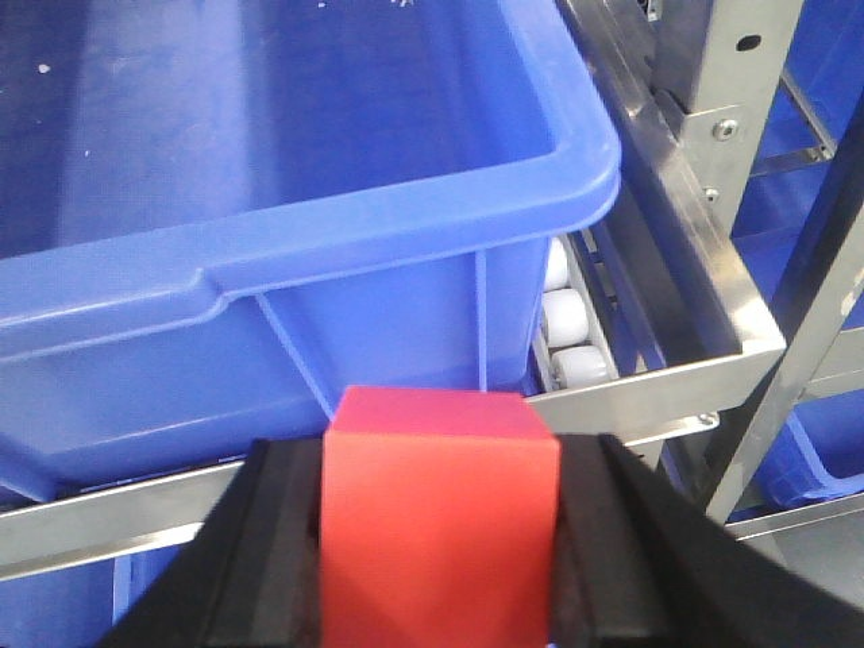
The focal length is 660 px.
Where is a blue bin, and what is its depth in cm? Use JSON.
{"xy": [274, 269], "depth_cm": 17.7}
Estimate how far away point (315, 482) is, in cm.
9.9
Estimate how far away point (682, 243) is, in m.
0.347
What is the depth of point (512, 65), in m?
0.221
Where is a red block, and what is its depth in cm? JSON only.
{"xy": [439, 498], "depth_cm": 9.5}
